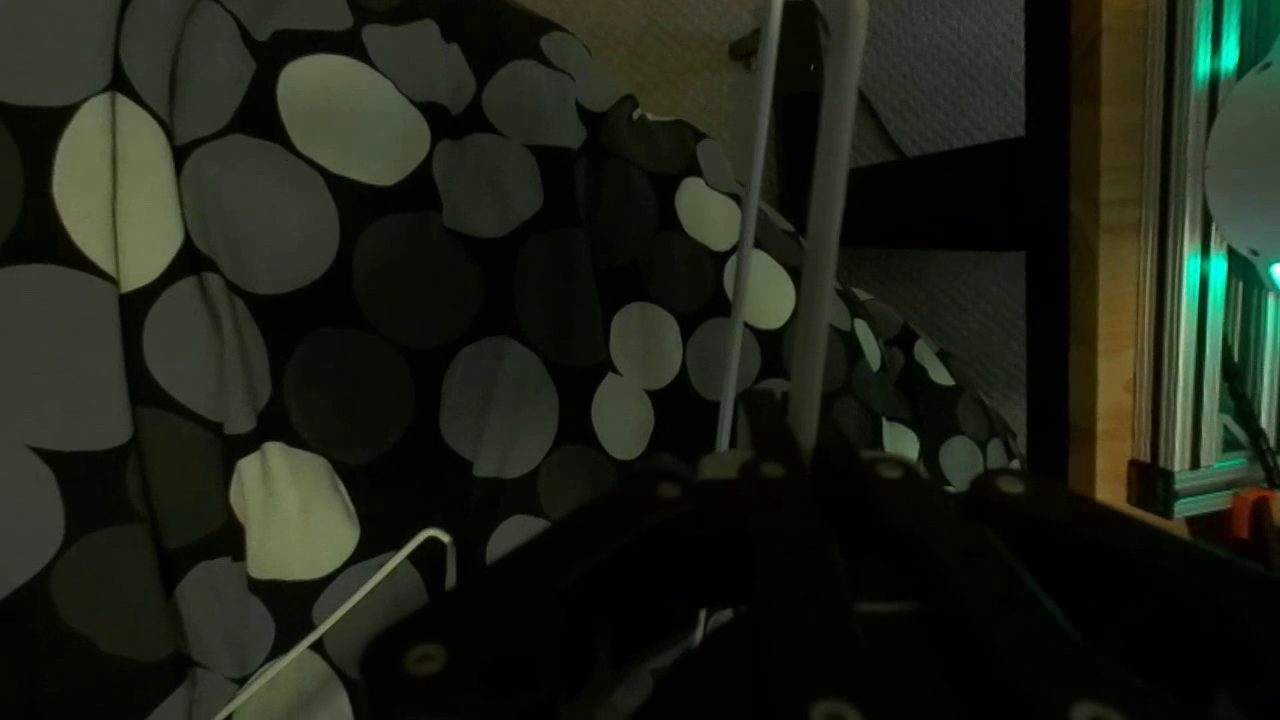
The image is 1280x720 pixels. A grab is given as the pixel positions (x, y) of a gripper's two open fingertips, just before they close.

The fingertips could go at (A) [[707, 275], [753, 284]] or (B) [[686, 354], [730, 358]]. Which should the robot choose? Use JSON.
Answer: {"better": "A", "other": "off_balance"}

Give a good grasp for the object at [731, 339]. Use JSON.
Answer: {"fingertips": [[708, 276], [751, 282]]}

